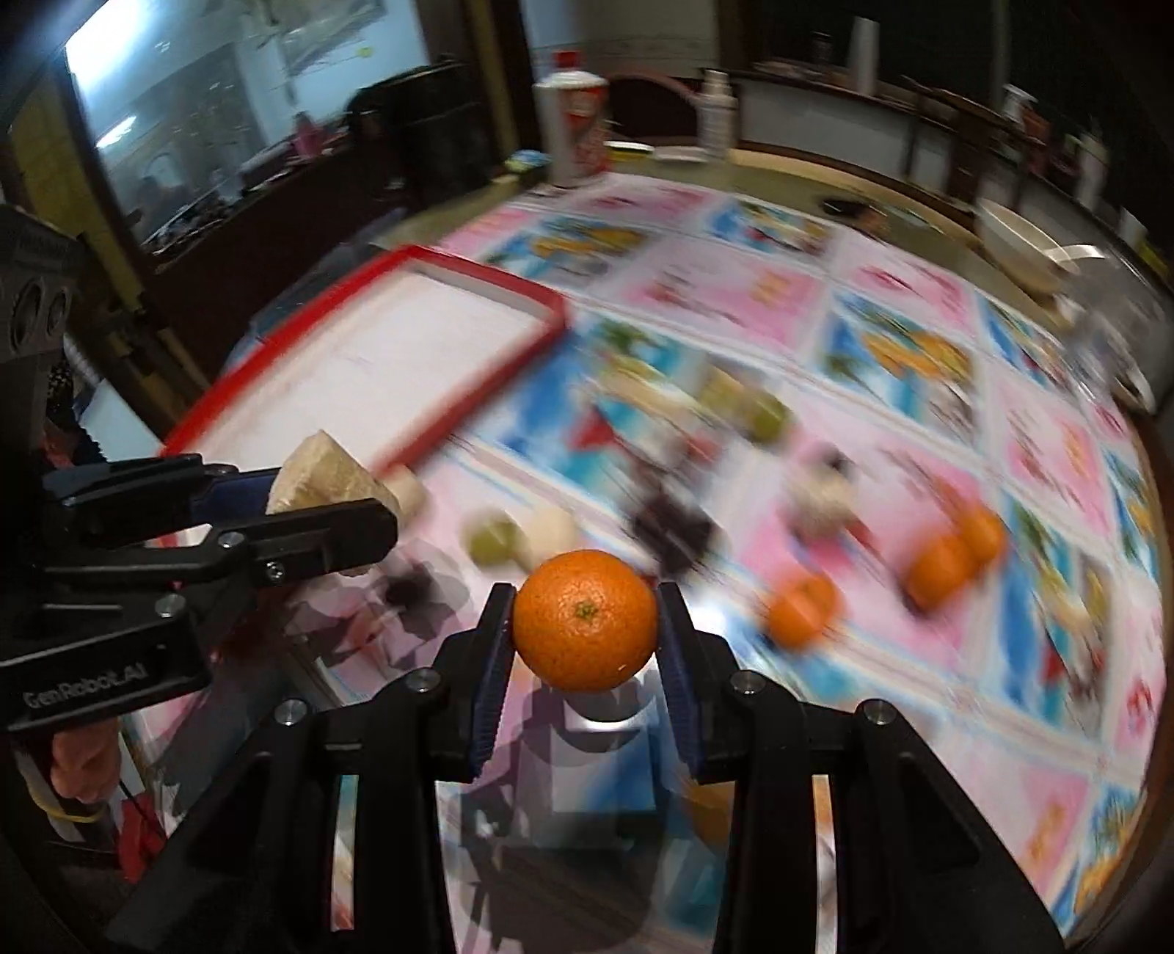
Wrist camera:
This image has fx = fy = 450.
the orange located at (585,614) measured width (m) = 0.034
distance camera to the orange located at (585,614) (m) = 0.098
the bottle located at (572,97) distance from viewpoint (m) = 0.365
